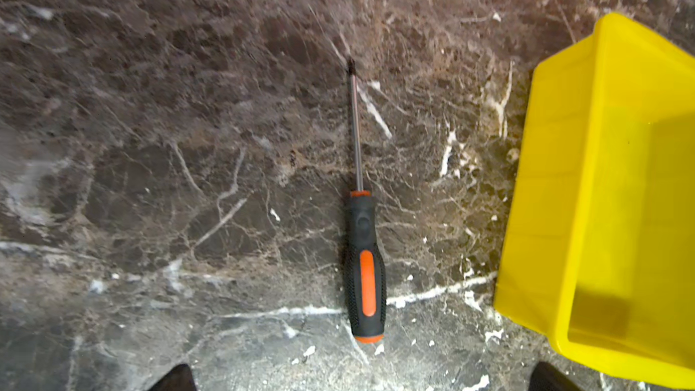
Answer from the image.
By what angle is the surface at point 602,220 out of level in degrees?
1
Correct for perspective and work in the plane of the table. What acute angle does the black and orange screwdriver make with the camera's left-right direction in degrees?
89
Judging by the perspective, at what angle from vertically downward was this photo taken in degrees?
15
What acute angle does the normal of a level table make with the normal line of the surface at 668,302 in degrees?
85
